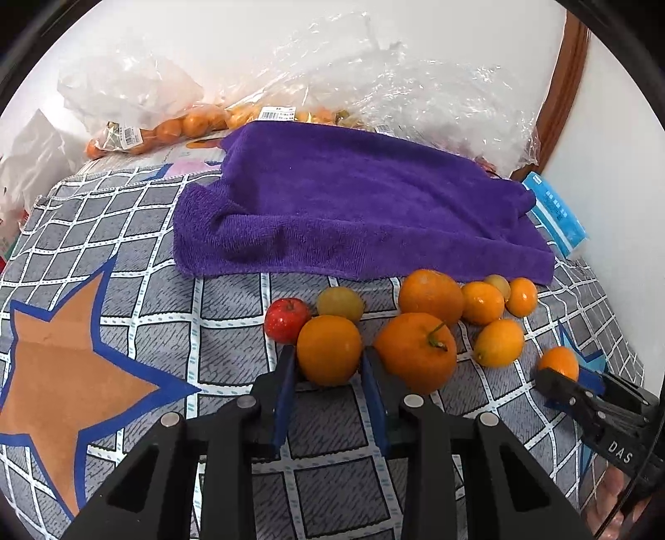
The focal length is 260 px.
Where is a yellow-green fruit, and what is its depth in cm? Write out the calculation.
Location: (340, 303)
Endpoints: (317, 298), (364, 307)
Size in the image = √((364 - 317)² + (307 - 298)²) = 48 px
Actual size ≈ 2.6 cm
Depth = focal length · actual size / size in the image = 260 · 2.6 / 48 = 14.1 cm
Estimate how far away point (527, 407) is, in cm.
12.3
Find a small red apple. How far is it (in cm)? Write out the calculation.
Location: (287, 318)
Endpoints: (273, 340), (298, 298)
Size in the image = √((298 - 273)² + (340 - 298)²) = 49 px
Actual size ≈ 2.4 cm
Depth = focal length · actual size / size in the image = 260 · 2.4 / 49 = 12.7 cm
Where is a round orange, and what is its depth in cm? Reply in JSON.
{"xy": [328, 349], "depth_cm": 10.4}
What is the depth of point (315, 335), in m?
0.107
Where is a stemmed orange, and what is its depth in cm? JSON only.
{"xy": [415, 353], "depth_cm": 10.3}
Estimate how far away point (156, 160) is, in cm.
22.9
